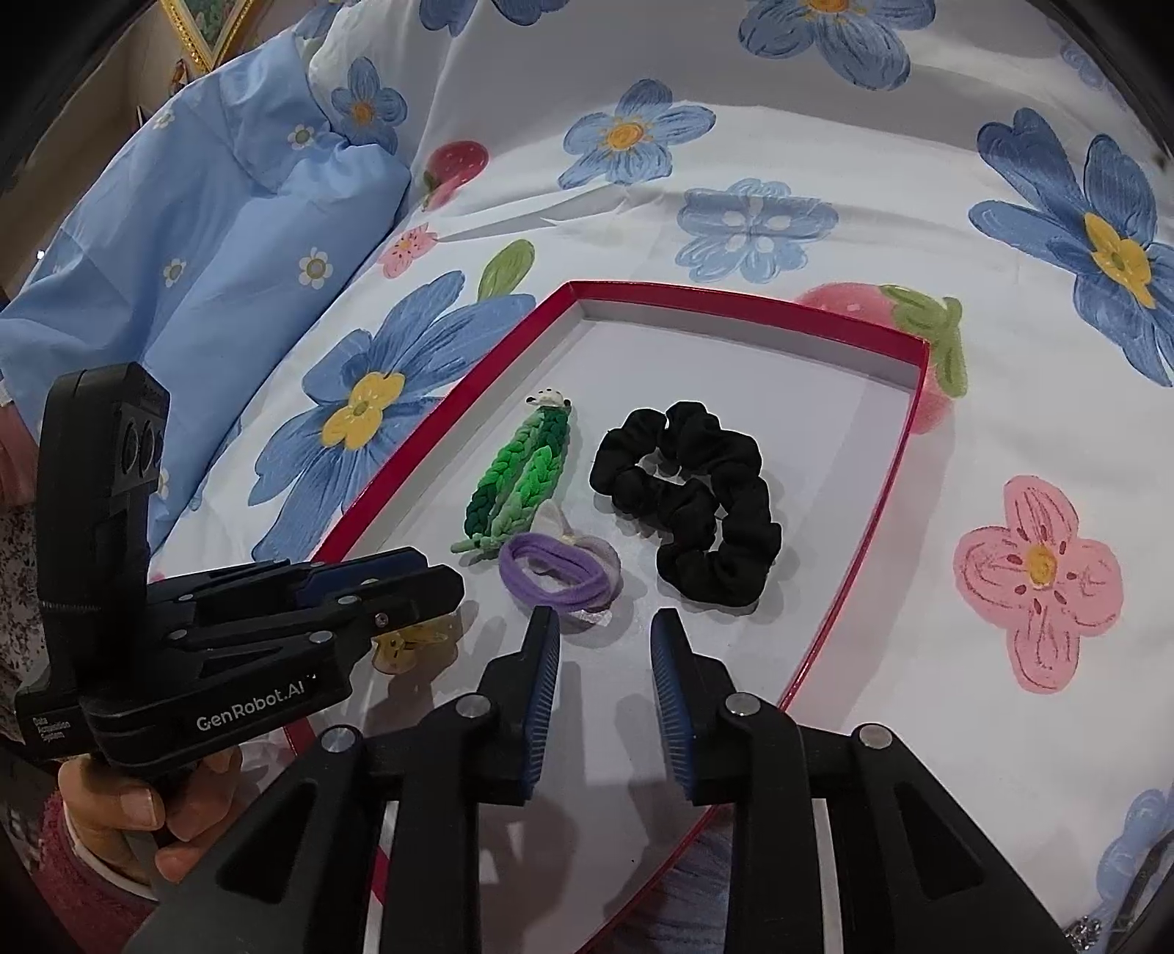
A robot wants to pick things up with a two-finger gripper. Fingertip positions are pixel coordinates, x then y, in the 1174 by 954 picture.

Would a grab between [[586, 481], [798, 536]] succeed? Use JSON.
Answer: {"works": true}

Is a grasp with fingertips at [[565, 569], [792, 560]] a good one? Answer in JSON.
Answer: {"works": false, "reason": "blocked"}

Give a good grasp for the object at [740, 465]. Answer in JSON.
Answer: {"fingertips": [[618, 554], [773, 438]]}

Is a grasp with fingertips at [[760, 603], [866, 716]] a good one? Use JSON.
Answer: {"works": true}

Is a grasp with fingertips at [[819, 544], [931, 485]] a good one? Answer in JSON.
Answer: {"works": false, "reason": "slips"}

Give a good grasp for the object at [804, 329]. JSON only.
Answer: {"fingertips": [[820, 479], [938, 550]]}

